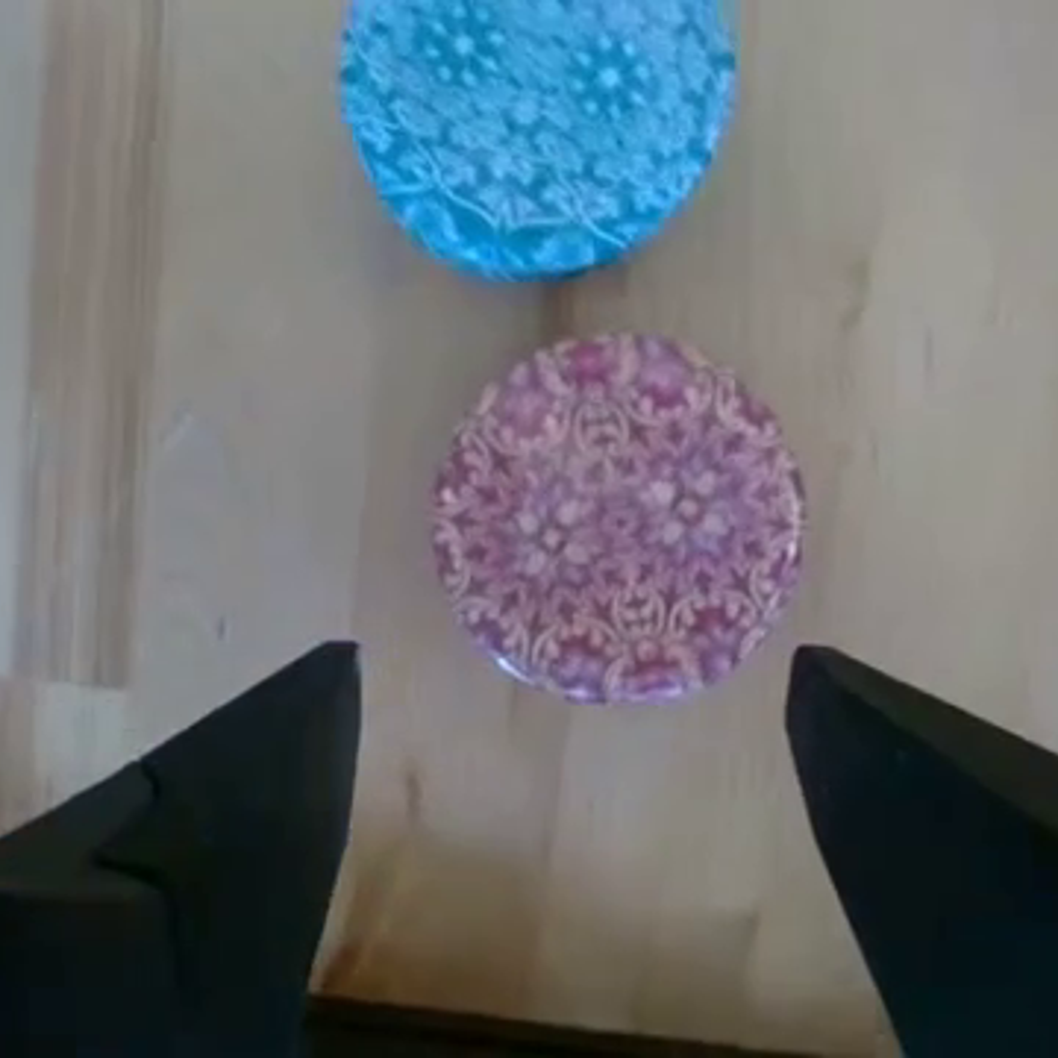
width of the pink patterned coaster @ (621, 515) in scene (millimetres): 58
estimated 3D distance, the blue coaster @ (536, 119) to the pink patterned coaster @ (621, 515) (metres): 0.06
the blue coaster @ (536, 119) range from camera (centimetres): 14
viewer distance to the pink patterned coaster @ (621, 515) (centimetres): 15
